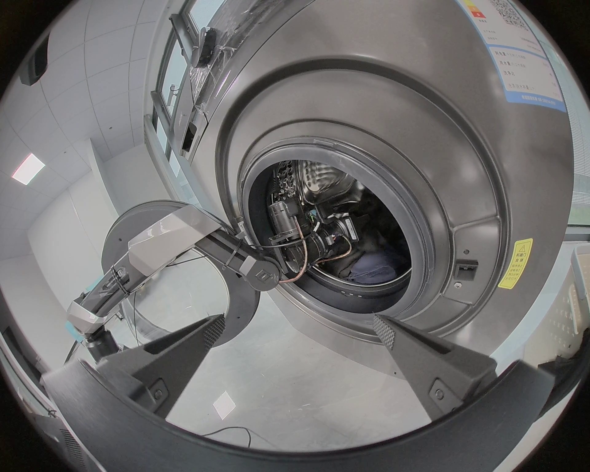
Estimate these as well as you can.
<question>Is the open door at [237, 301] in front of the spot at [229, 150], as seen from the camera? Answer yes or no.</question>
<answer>No</answer>
